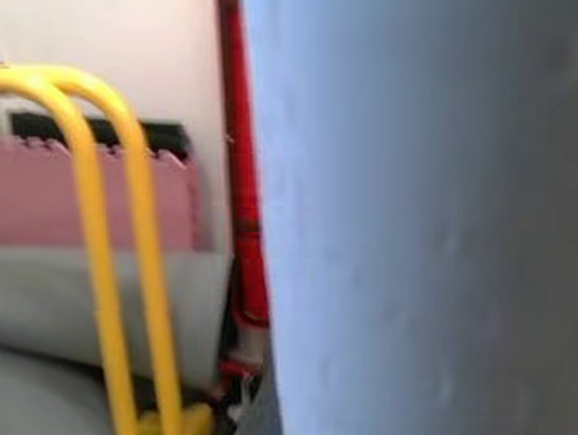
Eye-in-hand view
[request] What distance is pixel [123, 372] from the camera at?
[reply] Around 103.2 cm.
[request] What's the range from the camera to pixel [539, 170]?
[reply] Around 4.1 cm.
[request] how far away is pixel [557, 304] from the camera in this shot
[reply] Around 4.4 cm.
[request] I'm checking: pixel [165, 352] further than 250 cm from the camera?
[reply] Nope.
